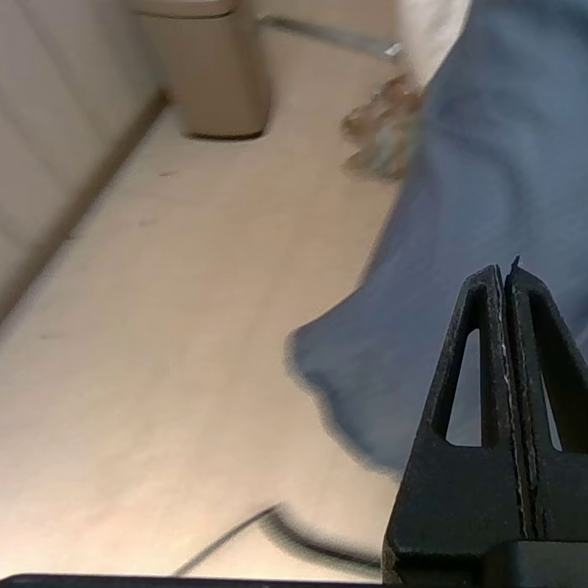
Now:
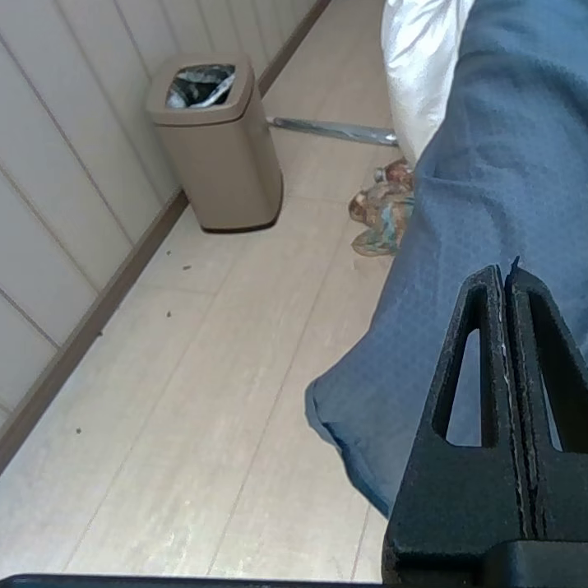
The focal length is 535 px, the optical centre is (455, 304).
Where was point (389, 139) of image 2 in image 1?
[389, 54]
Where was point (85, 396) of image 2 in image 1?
[56, 302]
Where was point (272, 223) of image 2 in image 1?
[259, 133]
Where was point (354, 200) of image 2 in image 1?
[348, 118]
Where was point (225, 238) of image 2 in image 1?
[208, 145]
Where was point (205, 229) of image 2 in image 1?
[186, 134]
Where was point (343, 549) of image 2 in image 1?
[315, 476]
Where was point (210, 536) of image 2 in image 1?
[182, 452]
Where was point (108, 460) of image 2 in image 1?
[80, 369]
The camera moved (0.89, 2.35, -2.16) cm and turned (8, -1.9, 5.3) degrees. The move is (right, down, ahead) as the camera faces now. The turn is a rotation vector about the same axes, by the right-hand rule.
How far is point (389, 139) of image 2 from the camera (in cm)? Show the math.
Same point in image 1: (389, 54)
Lens distortion: small
With the camera's turn undone = (389, 54) rotated by (-8, 1.9, -5.3) degrees = (392, 146)
Disparity in y = 146 − 139 = 7 px, too small to triangulate
Depth ≈ 154.0 cm
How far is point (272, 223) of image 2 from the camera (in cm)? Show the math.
Same point in image 1: (259, 133)
Lens distortion: small
With the camera's turn undone = (259, 133) rotated by (-8, 1.9, -5.3) degrees = (274, 231)
Disparity in y = 231 − 223 = 8 px, too small to triangulate
Depth ≈ 133.3 cm
